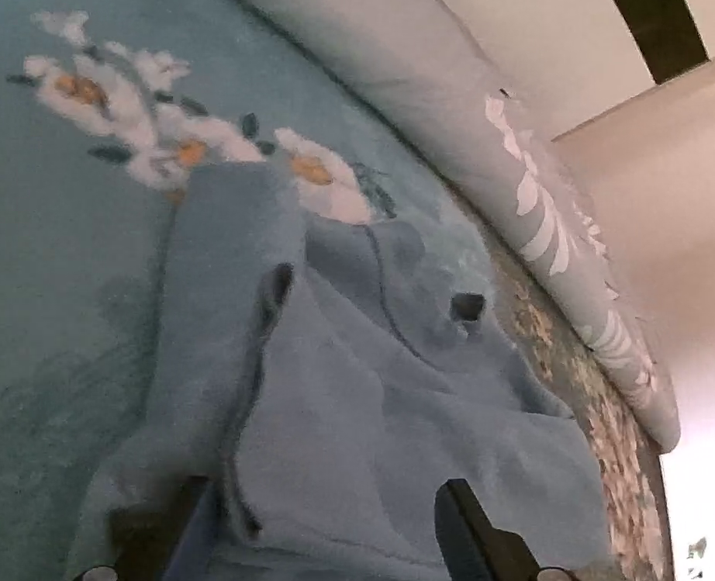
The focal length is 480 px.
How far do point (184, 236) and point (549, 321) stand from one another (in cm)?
44.9

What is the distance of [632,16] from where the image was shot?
1.30m

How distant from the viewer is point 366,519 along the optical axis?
13.0cm

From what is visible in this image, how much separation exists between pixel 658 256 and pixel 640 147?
0.84m

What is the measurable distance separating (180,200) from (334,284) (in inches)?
3.09

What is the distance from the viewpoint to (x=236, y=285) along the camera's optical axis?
0.492ft

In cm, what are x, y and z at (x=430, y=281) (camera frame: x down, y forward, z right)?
(-0.5, 26.2, 4.0)

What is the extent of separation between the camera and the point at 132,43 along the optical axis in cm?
20.3

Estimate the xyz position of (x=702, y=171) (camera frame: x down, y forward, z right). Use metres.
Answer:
(-0.768, 2.207, 2.009)

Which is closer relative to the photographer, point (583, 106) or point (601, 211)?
point (583, 106)

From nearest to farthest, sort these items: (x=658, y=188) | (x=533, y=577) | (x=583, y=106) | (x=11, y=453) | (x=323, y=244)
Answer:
(x=533, y=577), (x=11, y=453), (x=323, y=244), (x=583, y=106), (x=658, y=188)

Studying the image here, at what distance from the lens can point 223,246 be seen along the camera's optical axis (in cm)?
15.9

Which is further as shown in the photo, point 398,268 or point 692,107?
point 692,107

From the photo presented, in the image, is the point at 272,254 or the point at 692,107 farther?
the point at 692,107

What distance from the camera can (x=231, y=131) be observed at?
230 millimetres

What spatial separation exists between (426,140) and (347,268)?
0.711ft

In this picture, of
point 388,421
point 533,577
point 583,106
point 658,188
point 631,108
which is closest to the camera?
point 533,577

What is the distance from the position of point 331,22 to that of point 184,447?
12.63 inches

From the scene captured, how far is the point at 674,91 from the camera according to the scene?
2.57 meters

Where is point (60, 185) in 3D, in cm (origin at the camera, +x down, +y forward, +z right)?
(-4.0, 14.2, -10.2)

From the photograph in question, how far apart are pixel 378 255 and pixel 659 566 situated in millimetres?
815

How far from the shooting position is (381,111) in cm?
37.3

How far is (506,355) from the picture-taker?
0.31 metres
